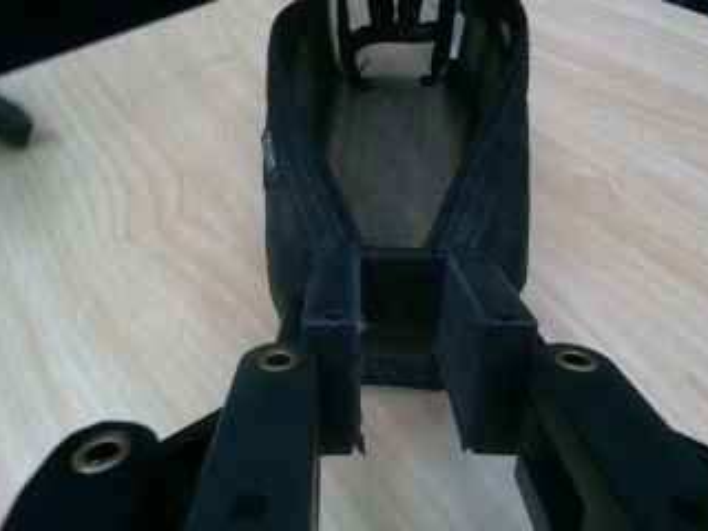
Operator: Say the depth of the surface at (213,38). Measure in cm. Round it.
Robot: 34 centimeters.
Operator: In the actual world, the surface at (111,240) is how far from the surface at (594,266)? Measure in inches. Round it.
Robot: ~8 inches
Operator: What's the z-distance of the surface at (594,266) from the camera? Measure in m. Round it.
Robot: The depth is 0.20 meters.
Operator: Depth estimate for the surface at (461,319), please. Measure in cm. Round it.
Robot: It's roughly 9 centimeters from the lens.
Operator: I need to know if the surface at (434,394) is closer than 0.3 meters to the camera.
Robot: Yes.
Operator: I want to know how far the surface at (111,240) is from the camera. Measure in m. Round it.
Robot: I'd estimate 0.22 meters.
